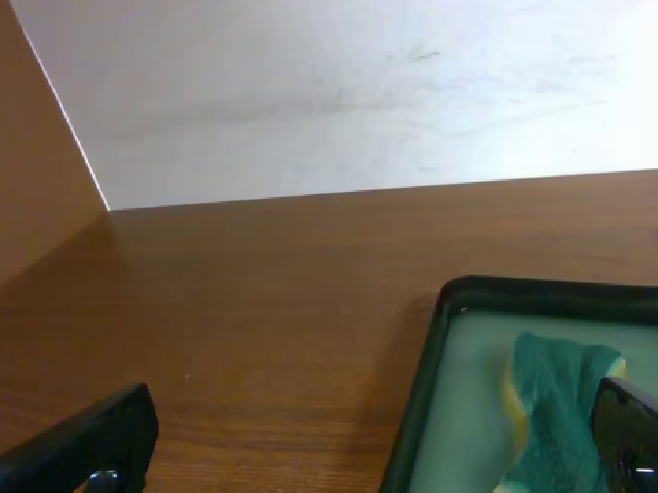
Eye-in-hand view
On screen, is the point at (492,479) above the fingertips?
No
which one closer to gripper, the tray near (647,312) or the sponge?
The sponge
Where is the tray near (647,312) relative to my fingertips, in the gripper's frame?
Right by 194 mm, then down by 109 mm, then forward by 193 mm
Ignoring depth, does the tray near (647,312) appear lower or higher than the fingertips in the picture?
Higher
